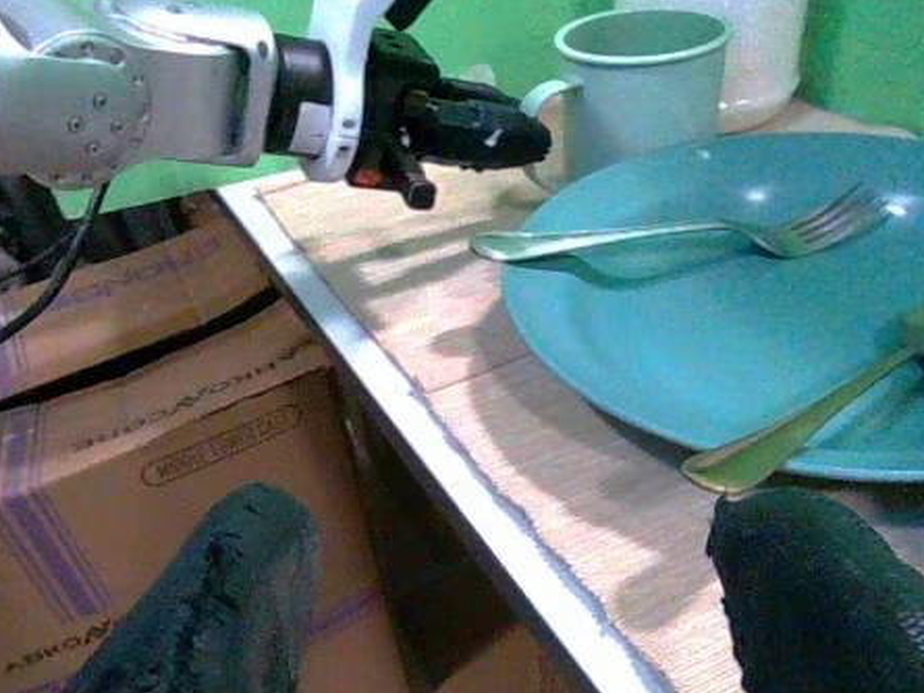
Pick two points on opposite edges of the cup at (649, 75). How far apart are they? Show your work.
Physical size ≈ 8.8 cm
Endpoints: (530, 113), (723, 53)
Size in pixels = √((723 − 530)² + (113 − 53)²) = 202 px
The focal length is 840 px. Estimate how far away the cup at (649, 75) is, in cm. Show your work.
Depth = focal length × physical size / size in pixels = 840 × 8.8 / 202 = 36.6 cm
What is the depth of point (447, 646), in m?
0.909
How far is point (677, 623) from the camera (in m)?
0.233
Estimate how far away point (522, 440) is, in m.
0.301
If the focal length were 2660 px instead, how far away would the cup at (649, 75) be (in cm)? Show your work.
Depth = focal length × physical size / size in pixels = 2660 × 8.8 / 202 = 115.9 cm
